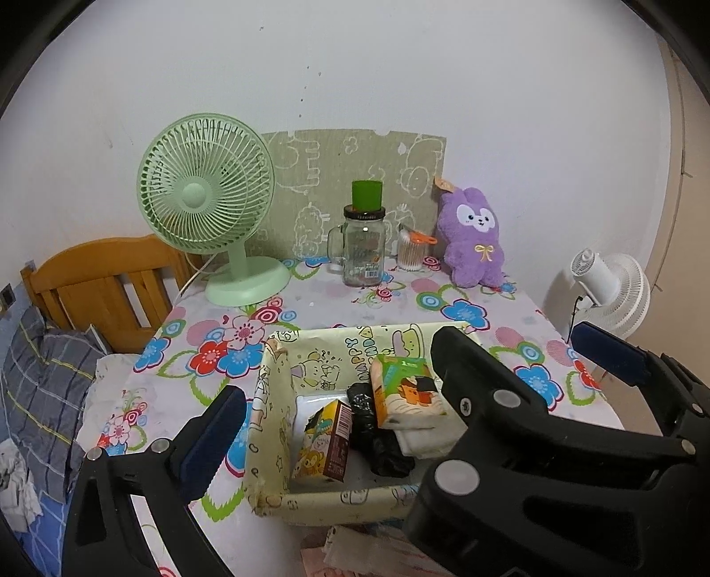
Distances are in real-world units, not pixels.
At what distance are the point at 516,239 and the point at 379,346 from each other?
584 mm

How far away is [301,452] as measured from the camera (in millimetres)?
213

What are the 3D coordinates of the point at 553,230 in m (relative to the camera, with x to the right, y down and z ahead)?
(0.554, -0.226, 0.607)

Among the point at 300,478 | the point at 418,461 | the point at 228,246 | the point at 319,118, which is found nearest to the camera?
the point at 300,478

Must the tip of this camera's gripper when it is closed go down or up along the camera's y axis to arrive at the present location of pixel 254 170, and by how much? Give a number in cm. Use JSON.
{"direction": "up", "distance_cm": 21.8}

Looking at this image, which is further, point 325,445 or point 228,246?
point 228,246

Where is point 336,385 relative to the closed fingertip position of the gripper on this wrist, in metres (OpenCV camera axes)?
(-0.022, 0.043, 0.143)

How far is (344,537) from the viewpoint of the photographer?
154 mm

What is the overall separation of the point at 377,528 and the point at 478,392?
18.0cm

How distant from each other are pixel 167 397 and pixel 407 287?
42.9cm

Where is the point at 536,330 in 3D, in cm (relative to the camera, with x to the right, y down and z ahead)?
(30.5, 3.6, 39.5)

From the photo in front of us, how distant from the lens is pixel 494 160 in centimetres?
49.9

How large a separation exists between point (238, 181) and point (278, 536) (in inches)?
15.32

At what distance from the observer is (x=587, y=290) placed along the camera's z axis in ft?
1.786

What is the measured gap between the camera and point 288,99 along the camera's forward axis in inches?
15.80

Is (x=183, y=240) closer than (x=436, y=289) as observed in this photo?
Yes

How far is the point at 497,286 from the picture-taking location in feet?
1.668

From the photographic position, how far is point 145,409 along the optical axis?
0.828 feet

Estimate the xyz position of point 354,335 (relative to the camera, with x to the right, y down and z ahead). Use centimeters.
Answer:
(-0.3, 2.3, 24.5)

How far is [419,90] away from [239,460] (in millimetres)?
664

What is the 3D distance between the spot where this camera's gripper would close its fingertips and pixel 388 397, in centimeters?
8.7

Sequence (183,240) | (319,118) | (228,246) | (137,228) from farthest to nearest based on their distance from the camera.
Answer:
(137,228) > (319,118) > (228,246) > (183,240)

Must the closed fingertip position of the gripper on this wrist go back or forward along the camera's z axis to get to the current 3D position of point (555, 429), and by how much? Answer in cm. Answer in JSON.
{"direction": "back", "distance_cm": 8.3}

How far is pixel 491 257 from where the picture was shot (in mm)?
482

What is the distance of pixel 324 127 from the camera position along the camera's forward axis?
0.446 meters

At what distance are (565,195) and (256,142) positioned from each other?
2.493ft

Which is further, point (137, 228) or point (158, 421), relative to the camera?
point (137, 228)
